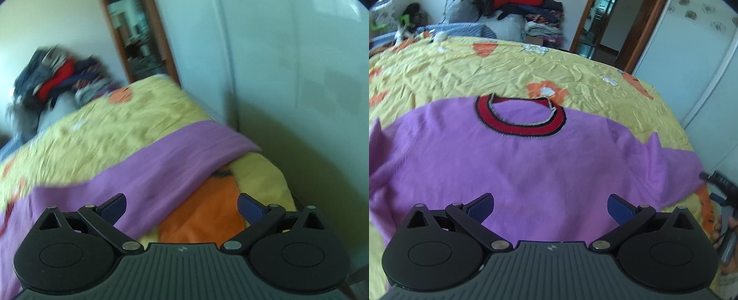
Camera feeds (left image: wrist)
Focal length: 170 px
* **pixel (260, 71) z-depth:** 16.3 inches
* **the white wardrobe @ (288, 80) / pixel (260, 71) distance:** 4.1 inches
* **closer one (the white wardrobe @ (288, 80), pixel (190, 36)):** the white wardrobe @ (288, 80)
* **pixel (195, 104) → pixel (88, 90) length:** 71.8 inches
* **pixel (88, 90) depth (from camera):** 64.0 inches
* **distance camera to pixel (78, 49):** 62.3 inches
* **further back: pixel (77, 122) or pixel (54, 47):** pixel (54, 47)
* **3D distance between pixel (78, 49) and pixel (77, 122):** 77.9 inches
